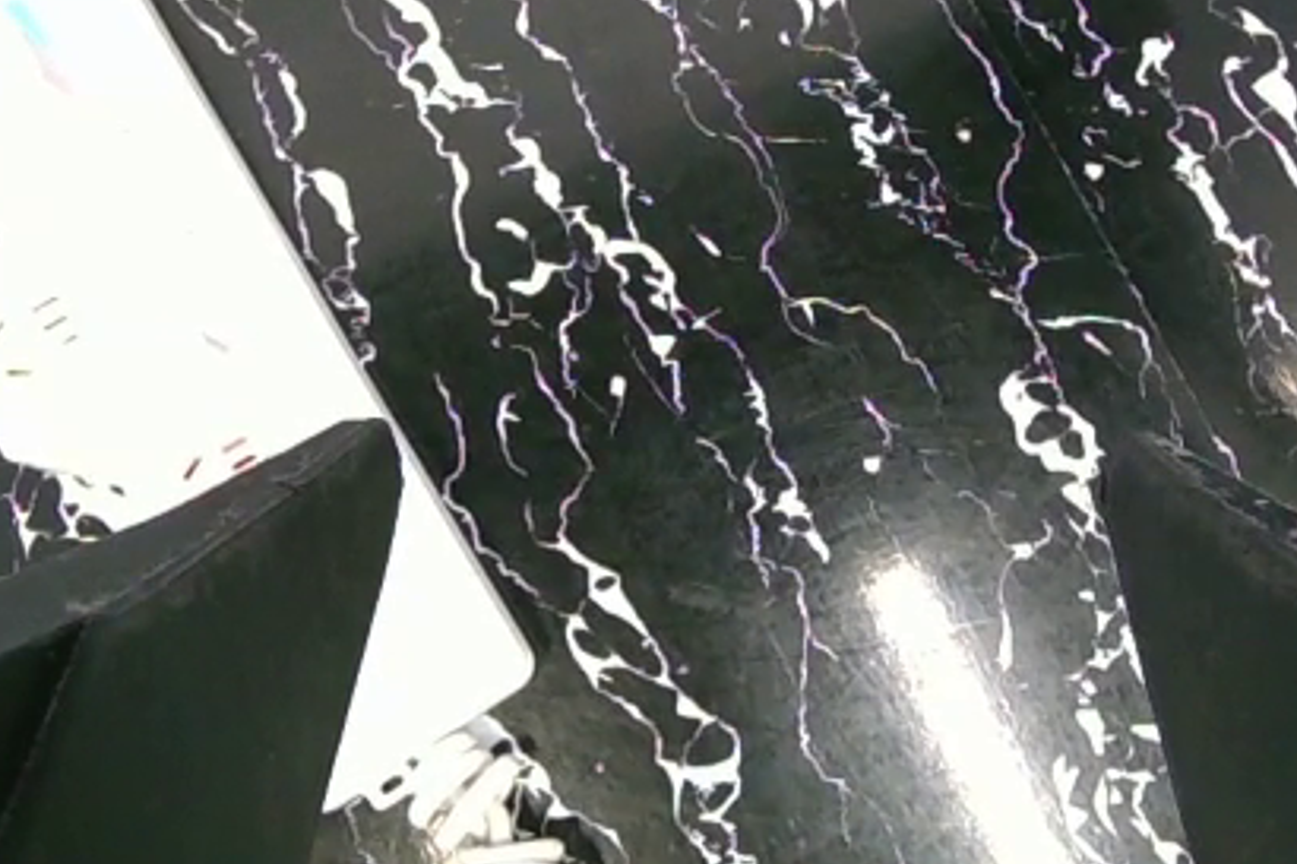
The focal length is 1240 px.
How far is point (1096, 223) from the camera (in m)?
0.45
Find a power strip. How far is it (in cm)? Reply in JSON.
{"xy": [140, 330], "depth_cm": 32.7}
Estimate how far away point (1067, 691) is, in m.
0.40
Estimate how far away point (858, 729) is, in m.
0.40
